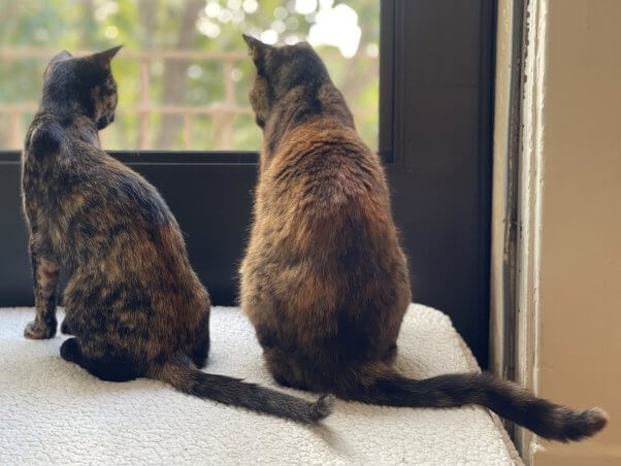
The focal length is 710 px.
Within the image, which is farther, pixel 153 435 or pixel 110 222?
pixel 110 222

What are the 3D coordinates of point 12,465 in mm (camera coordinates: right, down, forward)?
(-350, 274, 832)

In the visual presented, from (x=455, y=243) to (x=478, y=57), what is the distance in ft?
1.29

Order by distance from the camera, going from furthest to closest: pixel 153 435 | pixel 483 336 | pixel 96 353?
pixel 483 336
pixel 96 353
pixel 153 435

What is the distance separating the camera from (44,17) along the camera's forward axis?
163cm

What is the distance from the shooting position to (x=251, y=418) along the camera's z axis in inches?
37.6

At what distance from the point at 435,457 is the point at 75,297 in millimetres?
597

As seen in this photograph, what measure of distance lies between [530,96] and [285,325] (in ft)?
1.89

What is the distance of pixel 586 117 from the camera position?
3.66ft

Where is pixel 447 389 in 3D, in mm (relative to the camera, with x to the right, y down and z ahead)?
(188, 215, 972)

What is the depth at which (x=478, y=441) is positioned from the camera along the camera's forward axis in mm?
893

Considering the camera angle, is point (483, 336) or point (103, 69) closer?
point (103, 69)

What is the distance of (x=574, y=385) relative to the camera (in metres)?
1.17

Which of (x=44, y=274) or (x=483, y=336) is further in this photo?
(x=483, y=336)

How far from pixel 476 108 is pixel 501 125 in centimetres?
10

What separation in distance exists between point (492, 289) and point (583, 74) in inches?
21.3

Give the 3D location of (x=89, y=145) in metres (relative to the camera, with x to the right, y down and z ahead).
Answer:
(-0.38, -0.15, 1.21)

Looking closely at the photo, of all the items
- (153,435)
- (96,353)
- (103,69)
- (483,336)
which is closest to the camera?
(153,435)

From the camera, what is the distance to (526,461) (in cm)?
124

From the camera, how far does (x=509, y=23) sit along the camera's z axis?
1.34m

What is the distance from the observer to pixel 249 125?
1.64m

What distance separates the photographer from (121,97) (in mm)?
1653

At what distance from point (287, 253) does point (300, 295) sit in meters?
0.07
